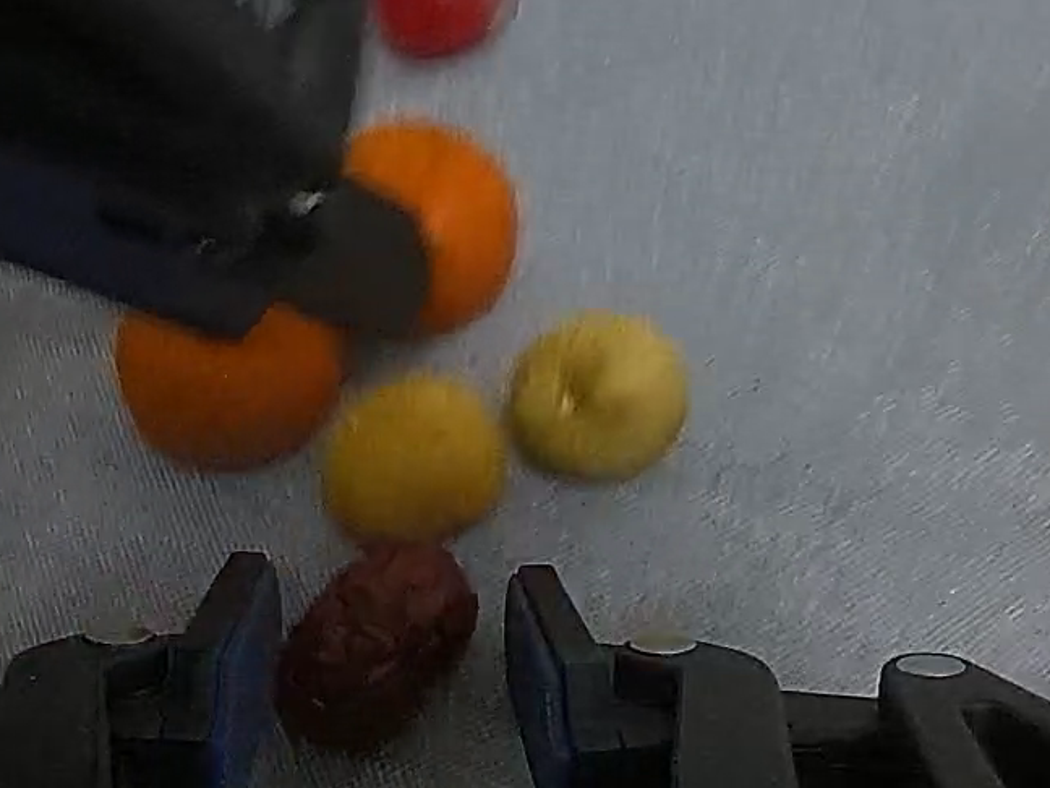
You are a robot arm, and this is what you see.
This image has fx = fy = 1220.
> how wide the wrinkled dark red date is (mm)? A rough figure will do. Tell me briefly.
About 21mm.
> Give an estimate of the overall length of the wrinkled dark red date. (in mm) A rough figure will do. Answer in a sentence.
My estimate is 35mm.
